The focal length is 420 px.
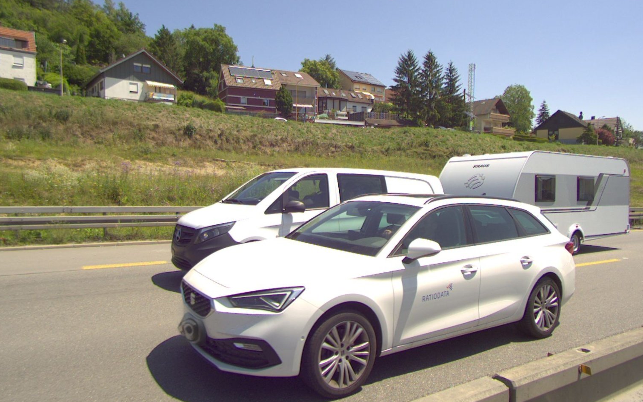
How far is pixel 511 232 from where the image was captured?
4.35m

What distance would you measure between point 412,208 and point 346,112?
73874 mm

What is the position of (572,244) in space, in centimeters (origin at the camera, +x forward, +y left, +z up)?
(501, -286, -47)

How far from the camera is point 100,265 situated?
752 cm

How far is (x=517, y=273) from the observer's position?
4.29 meters

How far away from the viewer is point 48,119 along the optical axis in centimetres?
3237

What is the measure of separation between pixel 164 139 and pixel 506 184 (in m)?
33.4

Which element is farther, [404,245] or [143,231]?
[143,231]

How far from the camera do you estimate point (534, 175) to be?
33.1 feet

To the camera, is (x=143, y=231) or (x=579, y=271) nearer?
(x=579, y=271)

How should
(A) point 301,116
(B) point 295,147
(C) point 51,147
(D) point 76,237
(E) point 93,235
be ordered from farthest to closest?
(A) point 301,116 → (B) point 295,147 → (C) point 51,147 → (E) point 93,235 → (D) point 76,237

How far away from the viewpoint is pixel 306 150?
4699 centimetres

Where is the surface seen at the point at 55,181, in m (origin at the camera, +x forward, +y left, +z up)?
(14.88, 9.84, 0.70)

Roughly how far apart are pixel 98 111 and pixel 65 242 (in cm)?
3047

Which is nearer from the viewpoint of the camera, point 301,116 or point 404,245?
point 404,245

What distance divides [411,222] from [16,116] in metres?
36.0

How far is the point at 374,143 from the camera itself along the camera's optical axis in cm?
5317

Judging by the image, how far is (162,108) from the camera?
41.5m

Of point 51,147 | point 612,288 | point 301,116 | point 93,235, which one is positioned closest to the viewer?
point 612,288

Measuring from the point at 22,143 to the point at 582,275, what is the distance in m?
32.4

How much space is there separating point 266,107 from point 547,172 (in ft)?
200

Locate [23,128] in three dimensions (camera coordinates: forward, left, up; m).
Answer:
(30.61, 22.93, 5.37)

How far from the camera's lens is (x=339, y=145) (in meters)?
50.4
